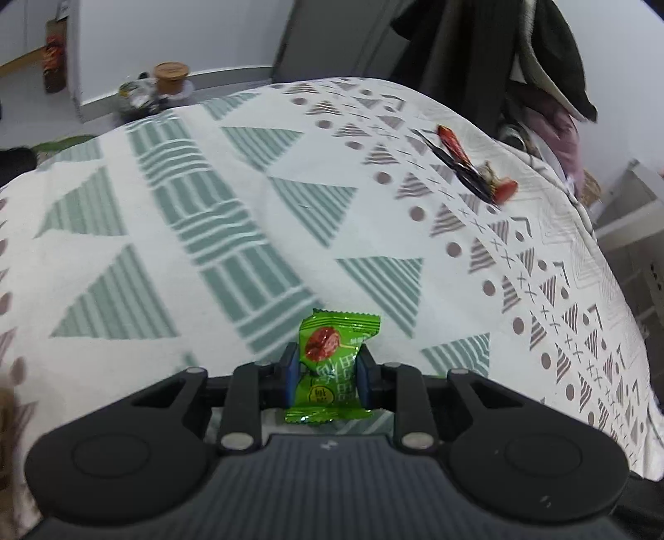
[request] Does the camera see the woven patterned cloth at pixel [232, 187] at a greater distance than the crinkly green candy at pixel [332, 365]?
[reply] yep
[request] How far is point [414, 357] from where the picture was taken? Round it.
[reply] Somewhere near 19 cm.
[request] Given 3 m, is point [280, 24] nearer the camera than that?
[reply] yep
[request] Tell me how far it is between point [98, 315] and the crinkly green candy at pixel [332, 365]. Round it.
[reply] My estimate is 13 cm.
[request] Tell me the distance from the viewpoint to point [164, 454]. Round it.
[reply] The camera is 5 cm from point [164, 454].
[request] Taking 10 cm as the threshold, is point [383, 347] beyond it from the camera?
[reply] yep
